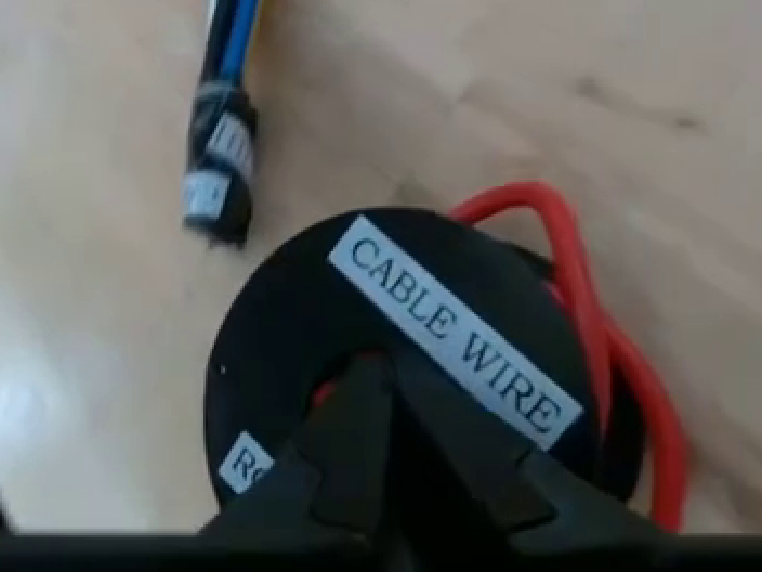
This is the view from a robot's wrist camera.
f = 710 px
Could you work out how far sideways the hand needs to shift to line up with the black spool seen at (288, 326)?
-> Left by 0.016 metres
